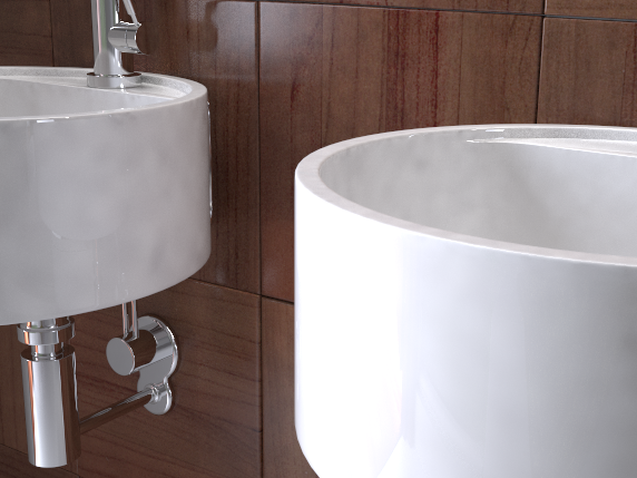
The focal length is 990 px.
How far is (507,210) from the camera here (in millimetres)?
800

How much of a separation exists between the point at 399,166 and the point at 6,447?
3.05 feet

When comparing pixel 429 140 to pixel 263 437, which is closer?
pixel 429 140

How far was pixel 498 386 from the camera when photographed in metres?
0.46

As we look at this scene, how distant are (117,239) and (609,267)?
0.53 m

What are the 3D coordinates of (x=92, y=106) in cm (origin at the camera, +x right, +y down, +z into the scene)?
(-24, -14, 108)

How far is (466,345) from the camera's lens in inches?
18.2

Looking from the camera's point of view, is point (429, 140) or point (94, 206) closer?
point (429, 140)

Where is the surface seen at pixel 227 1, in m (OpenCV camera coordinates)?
(-0.09, -0.25, 1.04)

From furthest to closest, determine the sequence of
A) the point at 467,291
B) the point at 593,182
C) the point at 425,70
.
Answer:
the point at 425,70, the point at 593,182, the point at 467,291

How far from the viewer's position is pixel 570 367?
1.44ft

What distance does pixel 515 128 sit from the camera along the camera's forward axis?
31.2 inches

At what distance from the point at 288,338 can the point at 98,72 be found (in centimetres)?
35

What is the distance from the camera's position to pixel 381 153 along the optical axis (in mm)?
732

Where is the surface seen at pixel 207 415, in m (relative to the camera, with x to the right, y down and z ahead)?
(-0.13, 0.21, 1.19)

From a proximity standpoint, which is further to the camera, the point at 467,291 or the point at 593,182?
the point at 593,182

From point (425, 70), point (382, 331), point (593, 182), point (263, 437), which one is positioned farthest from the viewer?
point (263, 437)

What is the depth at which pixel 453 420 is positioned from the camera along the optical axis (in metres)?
0.48

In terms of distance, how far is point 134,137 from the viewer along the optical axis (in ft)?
2.80

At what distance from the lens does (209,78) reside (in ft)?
3.53

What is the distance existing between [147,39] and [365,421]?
25.4 inches

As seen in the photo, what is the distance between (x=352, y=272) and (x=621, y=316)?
146 mm

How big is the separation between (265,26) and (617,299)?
0.67 meters
